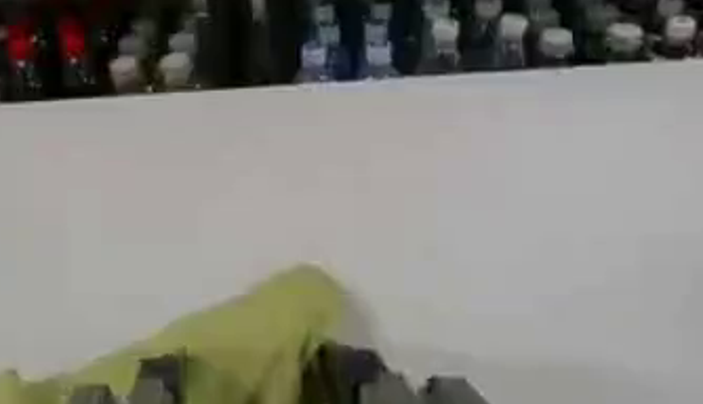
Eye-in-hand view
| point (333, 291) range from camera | 256 mm |
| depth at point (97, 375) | 223 mm |
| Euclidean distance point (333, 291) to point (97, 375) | 88 mm |
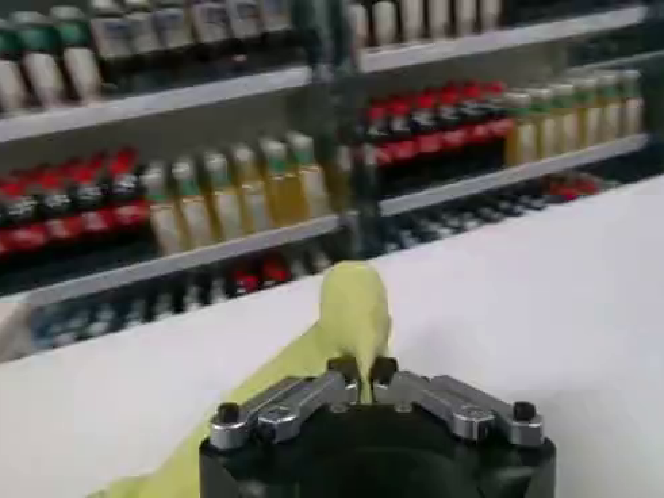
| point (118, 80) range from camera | 991 mm |
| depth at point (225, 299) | 1144 mm |
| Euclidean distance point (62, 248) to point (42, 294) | 109 mm |
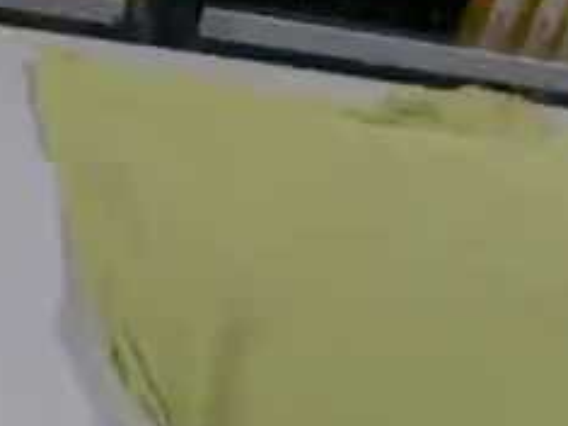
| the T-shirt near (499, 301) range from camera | 389 mm |
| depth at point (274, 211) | 413 mm |
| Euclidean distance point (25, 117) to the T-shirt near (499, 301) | 265 mm |
